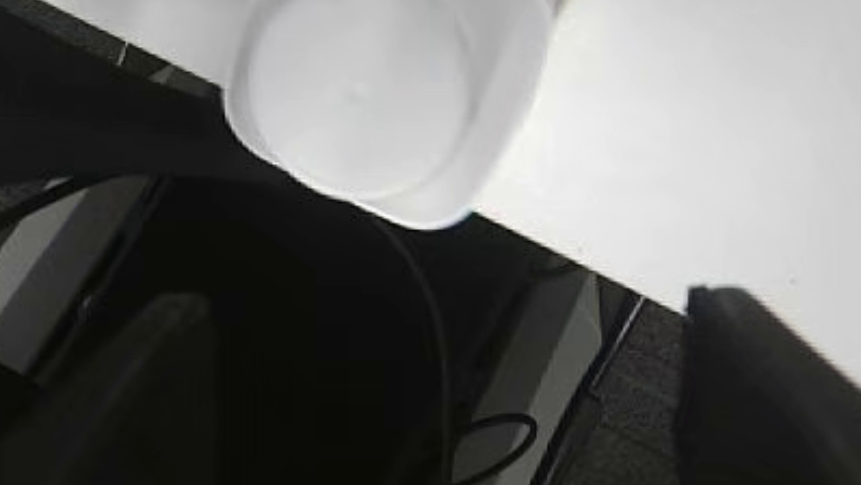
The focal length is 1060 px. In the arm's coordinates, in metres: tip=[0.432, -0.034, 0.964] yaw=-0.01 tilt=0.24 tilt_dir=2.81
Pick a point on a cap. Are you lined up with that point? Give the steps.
Cap: at (358, 92)
Where the gripper would land: (589, 6)
Error right in the picture ~ -0.030 m
Error up in the picture ~ 0.011 m (measured in the arm's xy plane; from this camera angle, the point appears below the landing spot)
Picture right, in the arm's axes = (cos(yaw), sin(yaw)) = (cos(-0.01), sin(-0.01)) = (1.000, -0.010)
Picture up, in the arm's axes = (-sin(yaw), cos(yaw)) = (0.010, 1.000)
Move = error right * picture right + error up * picture up = -0.030 * (1.000, -0.010) + 0.011 * (0.010, 1.000) = (-0.030, 0.011) m
New position = tip + move = (0.432, -0.034) + (-0.030, 0.011) = (0.402, -0.023) m
Length of the move = sqrt((-0.030)**2 + 0.011**2) = 0.032 m
Lined up (within 0.02 m)? 0.032 >= 0.02, so no
